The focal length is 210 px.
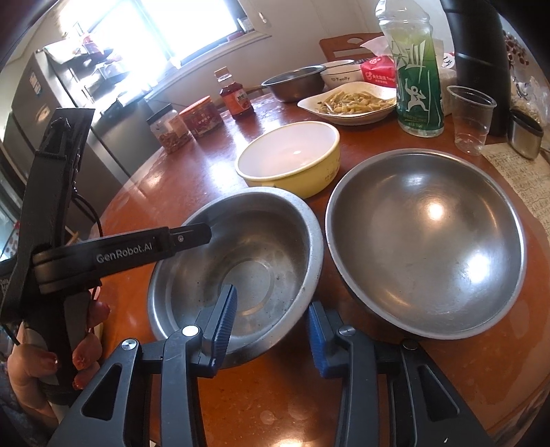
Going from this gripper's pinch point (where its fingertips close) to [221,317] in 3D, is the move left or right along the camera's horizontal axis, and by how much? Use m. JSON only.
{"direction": "left", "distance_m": 0.024}

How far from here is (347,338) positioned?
0.241 ft

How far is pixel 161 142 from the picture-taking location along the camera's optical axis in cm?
54.6

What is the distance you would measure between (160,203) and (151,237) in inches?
11.89

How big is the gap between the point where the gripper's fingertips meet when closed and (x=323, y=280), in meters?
0.044

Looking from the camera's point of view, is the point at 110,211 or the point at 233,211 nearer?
the point at 233,211

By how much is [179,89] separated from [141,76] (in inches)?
11.65

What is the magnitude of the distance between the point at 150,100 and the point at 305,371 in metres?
1.646

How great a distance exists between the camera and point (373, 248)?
11.5 cm

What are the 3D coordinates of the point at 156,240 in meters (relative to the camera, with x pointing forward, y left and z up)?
(0.105, 0.063, -0.003)

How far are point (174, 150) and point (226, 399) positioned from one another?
0.639 m

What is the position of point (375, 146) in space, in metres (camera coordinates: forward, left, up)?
(0.226, -0.131, 0.111)

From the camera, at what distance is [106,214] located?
20.63 inches

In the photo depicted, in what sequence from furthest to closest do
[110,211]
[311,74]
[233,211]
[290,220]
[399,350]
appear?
[110,211] > [311,74] > [233,211] > [290,220] > [399,350]

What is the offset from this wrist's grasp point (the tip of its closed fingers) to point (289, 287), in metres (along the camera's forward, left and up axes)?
(0.022, -0.012, -0.002)

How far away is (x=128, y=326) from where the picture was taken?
19.7 centimetres

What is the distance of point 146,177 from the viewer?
20.98 inches

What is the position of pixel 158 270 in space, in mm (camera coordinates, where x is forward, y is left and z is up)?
(163, 98, -30)

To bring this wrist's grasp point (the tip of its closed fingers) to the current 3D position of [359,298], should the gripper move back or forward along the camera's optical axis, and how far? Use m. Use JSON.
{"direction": "back", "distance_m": 0.055}

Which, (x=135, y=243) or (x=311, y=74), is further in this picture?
(x=311, y=74)

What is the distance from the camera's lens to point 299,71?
17.34 inches

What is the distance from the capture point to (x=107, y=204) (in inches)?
37.21

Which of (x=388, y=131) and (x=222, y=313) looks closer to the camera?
(x=222, y=313)

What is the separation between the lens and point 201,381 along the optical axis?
133 millimetres

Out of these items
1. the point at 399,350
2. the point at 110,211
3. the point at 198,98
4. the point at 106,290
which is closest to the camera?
the point at 399,350

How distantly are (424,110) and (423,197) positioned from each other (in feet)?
0.538
